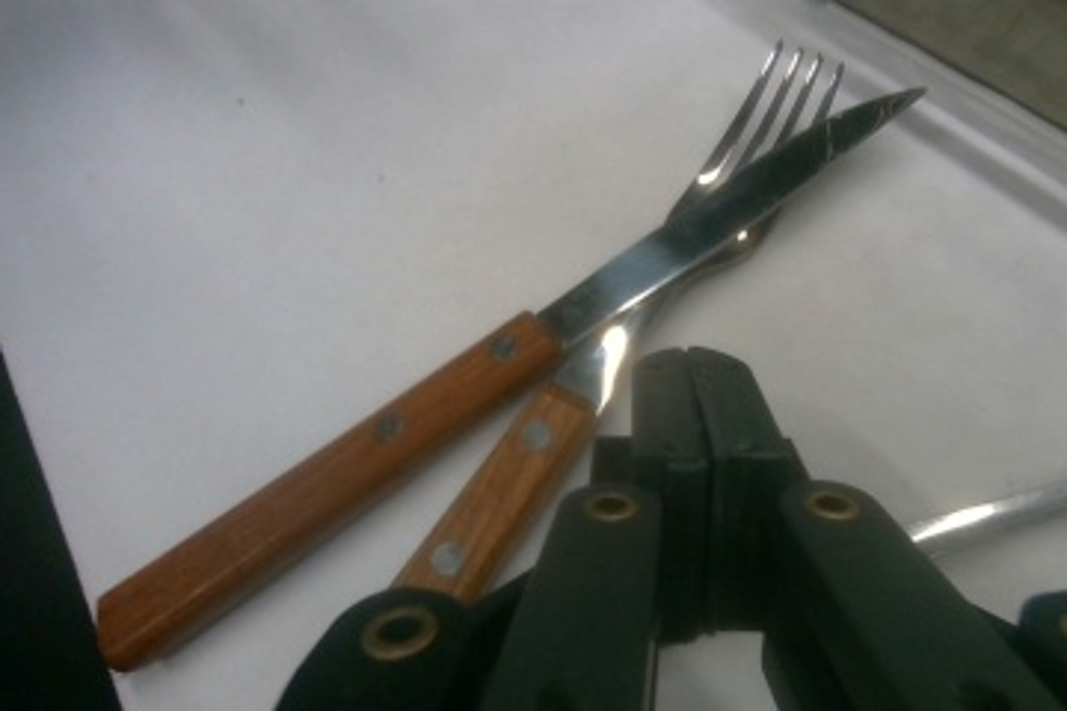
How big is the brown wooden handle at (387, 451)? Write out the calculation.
True size: about 9.8 cm
Endpoints: (101, 647), (554, 338)
Size in pixels = sqrt((554 - 101)^2 + (647 - 338)^2) = 548 px
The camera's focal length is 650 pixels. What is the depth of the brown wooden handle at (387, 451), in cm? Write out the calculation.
Depth = focal length * true size / size in pixels = 650 * 9.8 / 548 = 11.6 cm
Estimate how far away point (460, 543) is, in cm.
11.5
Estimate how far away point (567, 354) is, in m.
0.134
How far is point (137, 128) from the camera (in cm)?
19.2
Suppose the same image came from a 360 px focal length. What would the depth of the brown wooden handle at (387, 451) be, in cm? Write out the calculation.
Depth = focal length * true size / size in pixels = 360 * 9.8 / 548 = 6.4 cm
